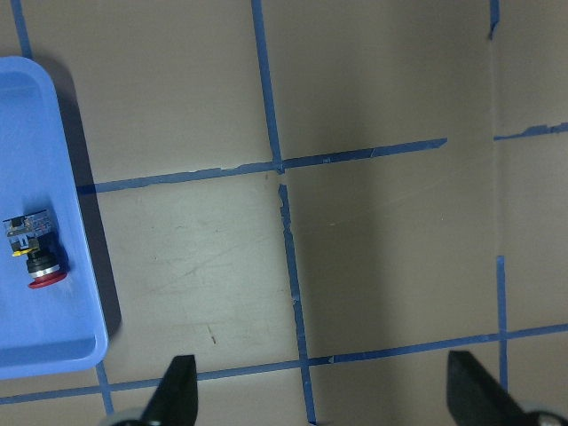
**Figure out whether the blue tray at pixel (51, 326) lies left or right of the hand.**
Left

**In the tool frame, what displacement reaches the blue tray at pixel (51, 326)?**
285 millimeters left, then 106 millimeters down, then 301 millimeters forward

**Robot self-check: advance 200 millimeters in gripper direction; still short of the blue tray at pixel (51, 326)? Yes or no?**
Yes

